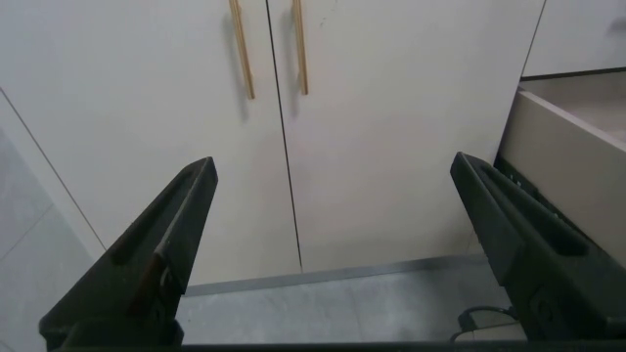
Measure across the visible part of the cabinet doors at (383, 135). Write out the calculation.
True span ~ 41.0 cm
Endpoints: (286, 135), (500, 135)
Span in the image = 500 - 286 = 214 px
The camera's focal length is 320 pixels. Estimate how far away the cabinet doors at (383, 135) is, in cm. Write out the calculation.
Depth = focal length * true span / span in the image = 320 * 41.0 / 214 = 61.3 cm
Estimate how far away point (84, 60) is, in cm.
46.7
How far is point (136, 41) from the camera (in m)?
0.46
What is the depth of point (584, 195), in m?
0.47
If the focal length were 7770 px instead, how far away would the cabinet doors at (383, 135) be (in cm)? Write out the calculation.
Depth = focal length * true span / span in the image = 7770 * 41.0 / 214 = 1488.6 cm
